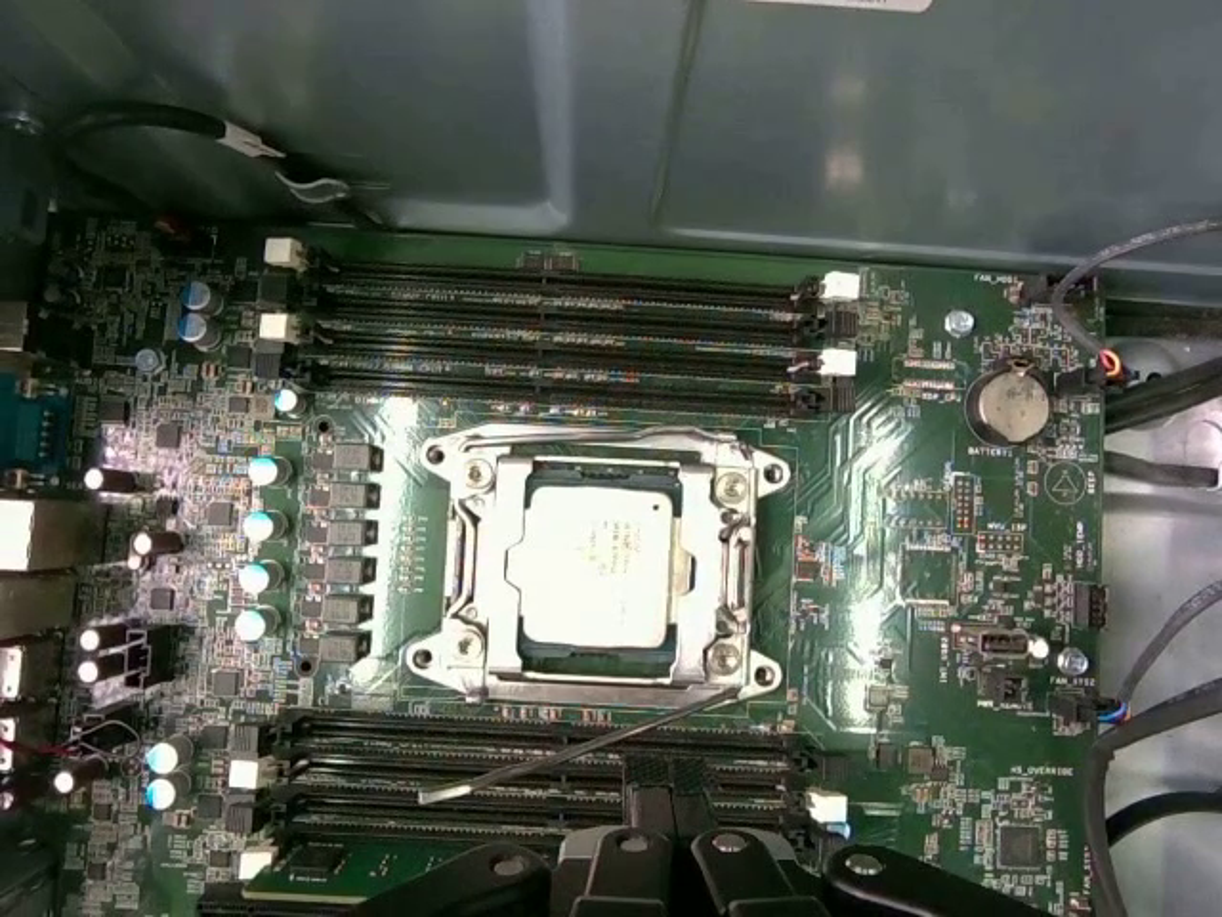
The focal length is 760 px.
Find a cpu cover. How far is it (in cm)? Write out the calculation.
Pixel: (736, 575)
Edges: (446, 559), (753, 571)
Size in the image = √((753 - 446)² + (571 - 559)²) = 307 px
Physical size ≈ 8.3 cm
Depth = focal length × physical size / size in the image = 760 × 8.3 / 307 = 20.5 cm
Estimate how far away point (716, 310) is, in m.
0.21
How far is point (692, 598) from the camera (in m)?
0.20
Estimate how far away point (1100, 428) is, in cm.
21.6
